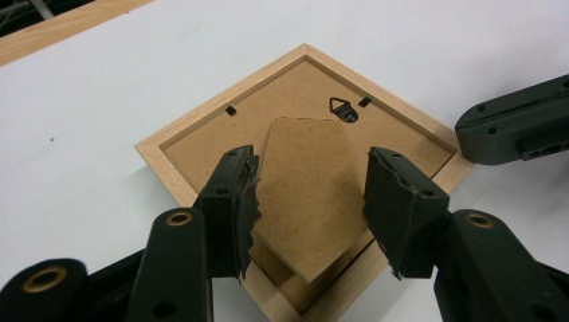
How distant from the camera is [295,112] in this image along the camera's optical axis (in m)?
0.159

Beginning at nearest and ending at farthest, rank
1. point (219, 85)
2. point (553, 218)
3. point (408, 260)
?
1. point (408, 260)
2. point (553, 218)
3. point (219, 85)

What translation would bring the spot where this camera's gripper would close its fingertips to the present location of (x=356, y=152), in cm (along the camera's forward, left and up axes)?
(2.4, -2.4, 1.2)

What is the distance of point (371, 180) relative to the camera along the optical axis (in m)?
0.092

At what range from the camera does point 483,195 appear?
0.511 feet

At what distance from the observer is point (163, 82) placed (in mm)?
218

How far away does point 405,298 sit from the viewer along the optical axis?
0.424ft

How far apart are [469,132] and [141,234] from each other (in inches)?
6.40

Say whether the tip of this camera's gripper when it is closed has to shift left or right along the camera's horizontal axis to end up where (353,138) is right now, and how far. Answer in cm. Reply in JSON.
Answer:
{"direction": "right", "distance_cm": 2.5}

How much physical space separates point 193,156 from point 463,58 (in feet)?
0.686

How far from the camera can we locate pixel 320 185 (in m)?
0.105

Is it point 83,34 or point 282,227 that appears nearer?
point 282,227

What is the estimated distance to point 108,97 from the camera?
213mm

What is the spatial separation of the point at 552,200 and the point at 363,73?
0.135 m

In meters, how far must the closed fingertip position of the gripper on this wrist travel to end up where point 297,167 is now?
0.007

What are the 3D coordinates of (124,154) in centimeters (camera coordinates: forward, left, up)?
(18.2, 10.1, 0.4)

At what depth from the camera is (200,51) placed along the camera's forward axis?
237 mm

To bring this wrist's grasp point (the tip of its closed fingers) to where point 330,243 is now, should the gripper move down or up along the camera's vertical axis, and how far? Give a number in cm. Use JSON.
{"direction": "down", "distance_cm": 1.8}

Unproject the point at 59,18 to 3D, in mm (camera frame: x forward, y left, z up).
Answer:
(316, 246, 157)

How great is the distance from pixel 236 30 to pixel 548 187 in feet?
0.800

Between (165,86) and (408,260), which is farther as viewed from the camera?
(165,86)

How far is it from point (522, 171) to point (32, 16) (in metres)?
1.980

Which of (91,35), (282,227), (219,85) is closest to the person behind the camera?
(282,227)

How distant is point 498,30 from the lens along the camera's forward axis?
0.237m

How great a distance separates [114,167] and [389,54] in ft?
0.690

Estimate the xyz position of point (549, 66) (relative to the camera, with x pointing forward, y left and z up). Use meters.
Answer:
(0.210, -0.192, 0.069)

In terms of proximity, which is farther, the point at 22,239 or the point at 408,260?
the point at 22,239
